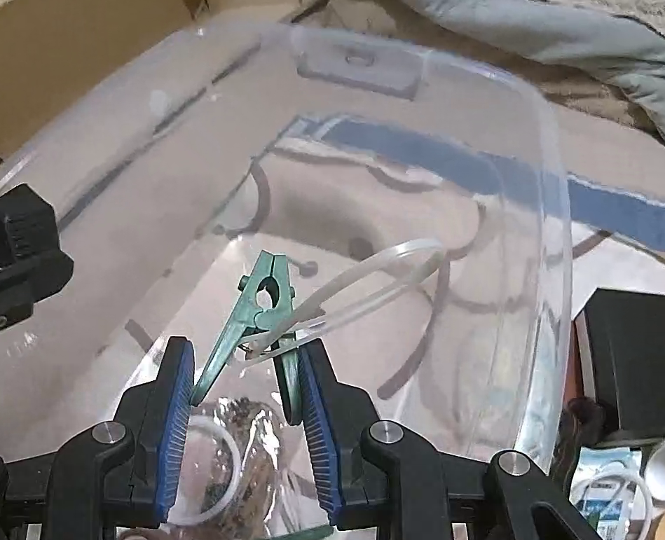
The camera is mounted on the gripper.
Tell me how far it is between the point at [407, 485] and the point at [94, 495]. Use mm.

Estimated: 54 millimeters.

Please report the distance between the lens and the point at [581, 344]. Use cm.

Depth: 31 centimeters.

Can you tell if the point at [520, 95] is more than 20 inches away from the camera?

no

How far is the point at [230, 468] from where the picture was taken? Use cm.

I'd say 27 centimeters.

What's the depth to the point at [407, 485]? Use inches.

Depth: 3 inches.

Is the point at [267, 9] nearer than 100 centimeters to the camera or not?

yes

